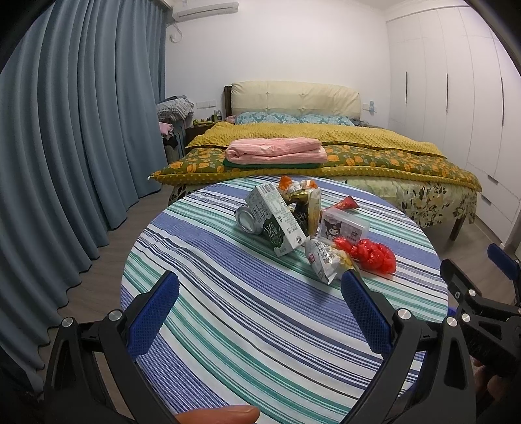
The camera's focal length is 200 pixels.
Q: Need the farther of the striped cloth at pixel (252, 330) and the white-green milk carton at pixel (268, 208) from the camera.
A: The white-green milk carton
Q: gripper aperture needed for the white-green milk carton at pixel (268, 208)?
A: Approximately 0.053 m
